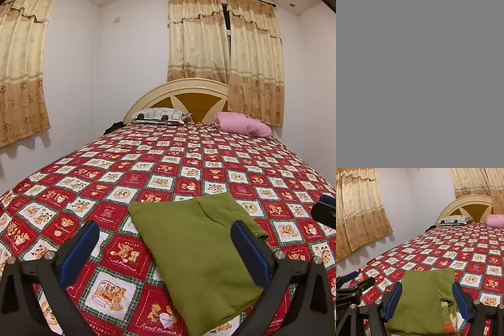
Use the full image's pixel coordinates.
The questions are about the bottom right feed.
**Camera distance of the surface at column 389, row 210, in cm? A rough figure will do. Return JSON.**
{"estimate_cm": 176}

**The surface at column 398, row 328 and the surface at column 454, row 254: how much farther off is the second one, in cm? A rough figure will do. Return JSON.**
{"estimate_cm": 37}

**What's the depth of the orange cuff near column 447, row 327 in this frame, in cm? A rough figure will do. Return JSON.**
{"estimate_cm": 14}

**Is the camera more than 60 centimetres away from the surface at column 385, row 254? Return JSON.**
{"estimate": true}

**Report the point-to-point distance between the surface at column 454, row 254 and the orange cuff near column 447, row 327. In cm, please. A rough figure will do. Return JSON.**
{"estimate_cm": 46}

**Tell me if the surface at column 388, row 297 is beyond 5.3 centimetres from the camera. Return JSON.**
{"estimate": true}

**What's the distance from my viewpoint to the surface at column 402, row 324, in cm? A rough figure will do. Return JSON.**
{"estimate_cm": 18}

**Please report the distance between the lens and the surface at column 369, row 189. In cm, please. A rough figure will do. Return JSON.**
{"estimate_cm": 128}

